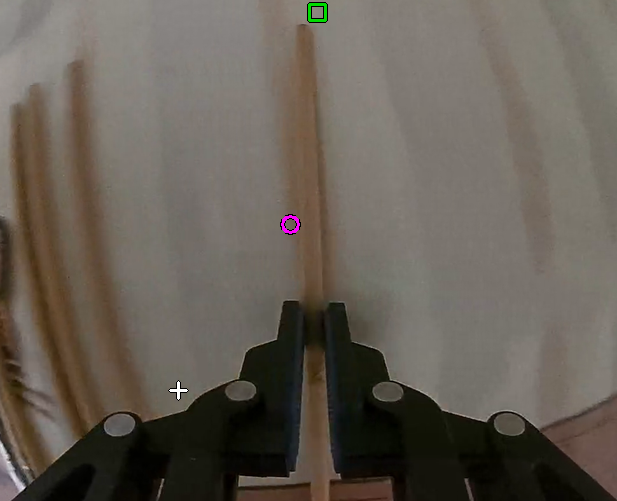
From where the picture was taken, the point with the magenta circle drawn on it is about 13.5cm away.
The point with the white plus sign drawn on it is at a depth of 14.0cm.
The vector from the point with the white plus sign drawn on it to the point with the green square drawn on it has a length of 15.5cm.
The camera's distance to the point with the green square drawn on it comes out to 12.9cm.
